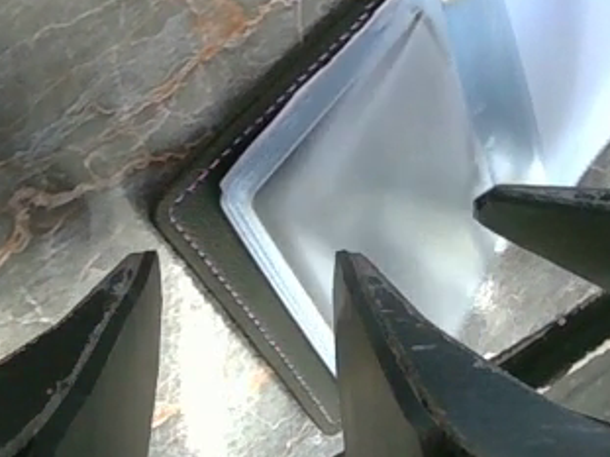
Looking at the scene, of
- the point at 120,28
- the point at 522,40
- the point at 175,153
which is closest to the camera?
the point at 120,28

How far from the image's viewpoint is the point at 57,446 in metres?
0.070

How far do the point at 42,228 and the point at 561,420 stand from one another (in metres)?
0.093

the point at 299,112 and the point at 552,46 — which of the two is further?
the point at 552,46

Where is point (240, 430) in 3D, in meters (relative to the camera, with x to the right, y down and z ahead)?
(-0.016, 0.048, 0.208)

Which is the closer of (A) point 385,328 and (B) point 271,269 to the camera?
(A) point 385,328

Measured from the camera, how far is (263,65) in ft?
0.520

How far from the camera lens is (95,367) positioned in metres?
0.092

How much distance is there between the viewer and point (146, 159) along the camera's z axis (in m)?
0.150

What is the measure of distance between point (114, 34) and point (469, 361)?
76 mm

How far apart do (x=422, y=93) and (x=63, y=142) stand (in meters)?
0.087

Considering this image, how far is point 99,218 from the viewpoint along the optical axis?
0.487ft

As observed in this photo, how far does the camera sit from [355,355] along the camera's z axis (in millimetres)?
114

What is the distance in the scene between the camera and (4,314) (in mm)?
144

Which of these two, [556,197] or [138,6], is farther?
[556,197]

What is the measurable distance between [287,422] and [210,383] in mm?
36

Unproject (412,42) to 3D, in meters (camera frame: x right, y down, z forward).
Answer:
(0.023, -0.040, 0.180)

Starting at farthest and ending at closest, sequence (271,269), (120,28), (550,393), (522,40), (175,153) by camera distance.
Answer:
(550,393) > (522,40) > (271,269) > (175,153) > (120,28)

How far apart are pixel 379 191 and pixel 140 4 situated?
0.080 m

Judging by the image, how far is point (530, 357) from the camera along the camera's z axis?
0.322m

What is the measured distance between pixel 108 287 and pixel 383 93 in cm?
8.4

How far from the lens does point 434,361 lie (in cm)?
9.6

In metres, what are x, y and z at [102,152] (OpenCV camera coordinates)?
(-0.035, -0.013, 0.143)
